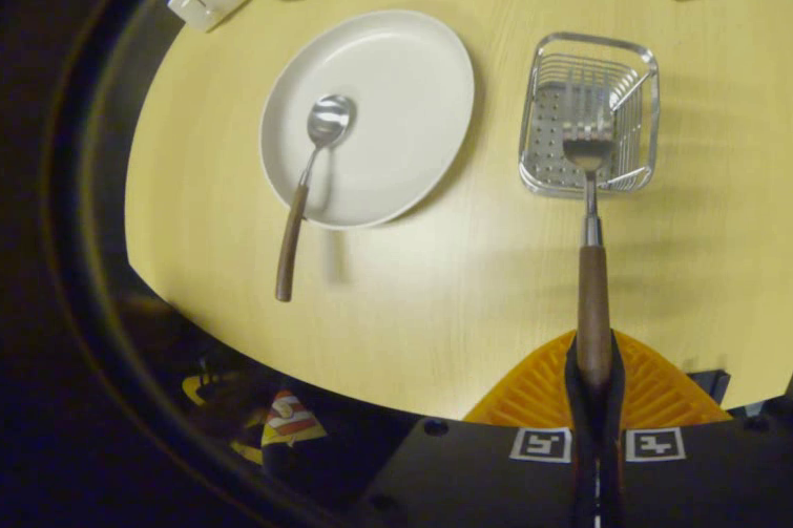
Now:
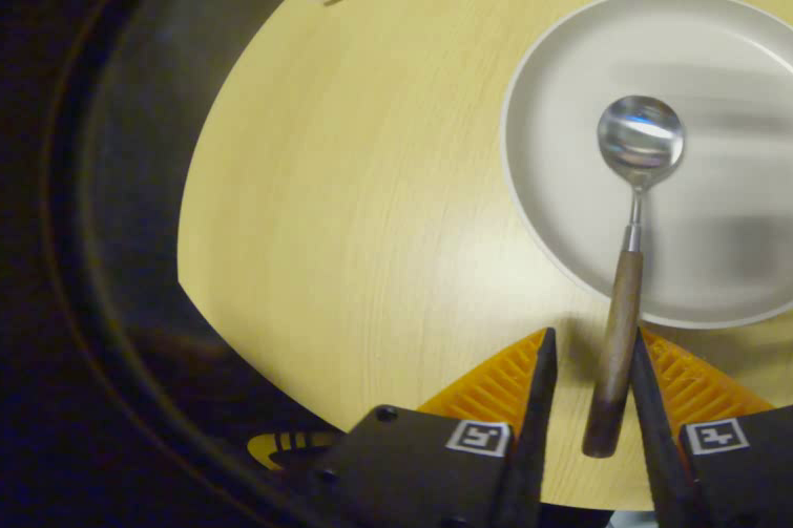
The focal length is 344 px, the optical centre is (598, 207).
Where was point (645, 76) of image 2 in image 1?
[344, 79]
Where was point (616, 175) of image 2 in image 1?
[314, 146]
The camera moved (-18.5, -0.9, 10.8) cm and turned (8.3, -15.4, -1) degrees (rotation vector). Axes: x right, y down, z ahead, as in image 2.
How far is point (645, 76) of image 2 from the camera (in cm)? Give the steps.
In image 1: (344, 79)
Lens distortion: too large to triangulate
Depth by eye ≈ 19.1 cm
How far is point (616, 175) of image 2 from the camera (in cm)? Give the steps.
In image 1: (314, 146)
Lens distortion: too large to triangulate
Depth by eye ≈ 18.0 cm
